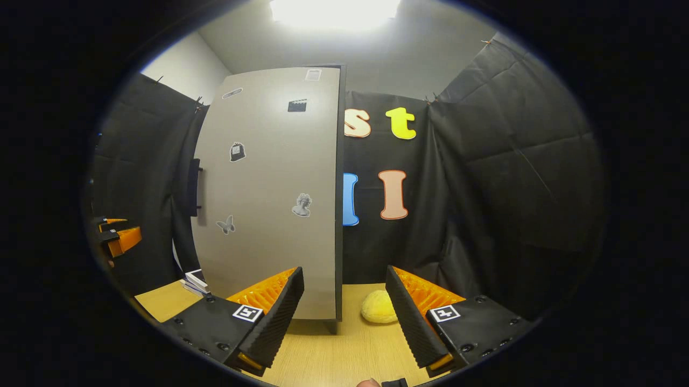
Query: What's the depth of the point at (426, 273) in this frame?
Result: 30.2 inches
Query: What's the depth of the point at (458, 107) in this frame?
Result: 23.3 inches
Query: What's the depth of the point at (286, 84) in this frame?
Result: 10.4 inches
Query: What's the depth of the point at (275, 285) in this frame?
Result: 4.2 inches
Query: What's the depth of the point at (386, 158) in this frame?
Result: 32.9 inches
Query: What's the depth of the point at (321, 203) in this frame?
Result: 10.5 inches
